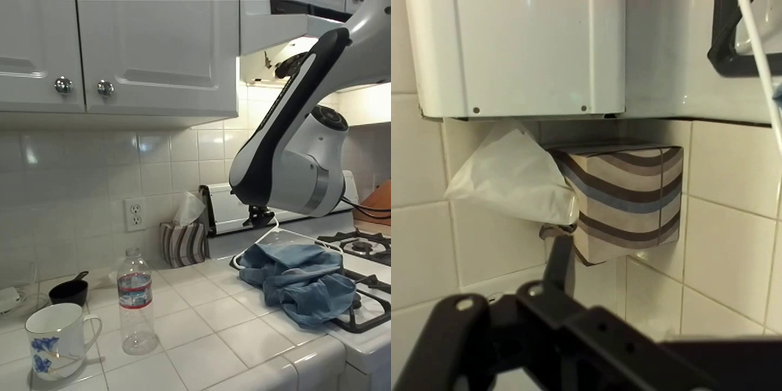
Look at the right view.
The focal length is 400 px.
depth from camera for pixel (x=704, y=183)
I'd say 0.419 m.

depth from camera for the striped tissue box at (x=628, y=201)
I'd say 0.400 m.

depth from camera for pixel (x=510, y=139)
I'd say 0.370 m.

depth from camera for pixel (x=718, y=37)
I'd say 0.350 m.

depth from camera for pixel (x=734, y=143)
I'd say 0.380 m.

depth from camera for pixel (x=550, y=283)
I'd say 0.119 m.

